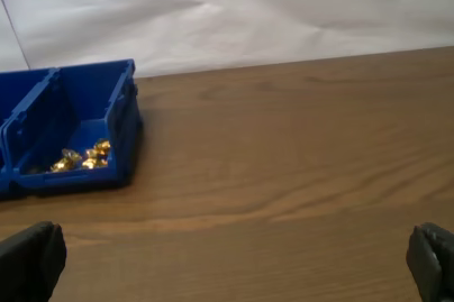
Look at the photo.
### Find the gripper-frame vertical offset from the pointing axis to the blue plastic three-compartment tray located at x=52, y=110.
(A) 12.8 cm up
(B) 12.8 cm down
B

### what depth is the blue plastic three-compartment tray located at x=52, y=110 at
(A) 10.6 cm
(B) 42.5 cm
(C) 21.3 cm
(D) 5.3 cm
B

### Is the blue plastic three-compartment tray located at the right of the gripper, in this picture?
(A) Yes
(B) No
B

